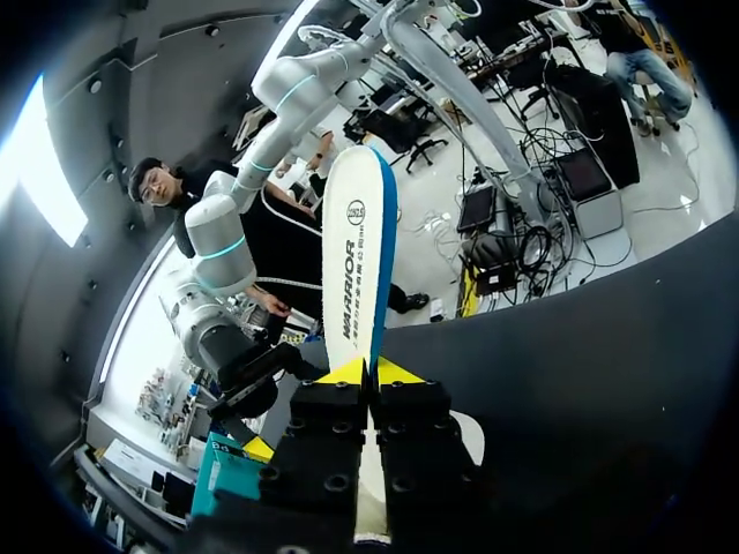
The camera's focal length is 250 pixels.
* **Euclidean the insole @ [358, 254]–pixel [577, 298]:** 235 mm
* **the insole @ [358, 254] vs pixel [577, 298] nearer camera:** the insole @ [358, 254]
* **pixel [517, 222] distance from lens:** 1035 mm
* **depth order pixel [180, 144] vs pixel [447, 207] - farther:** pixel [180, 144]
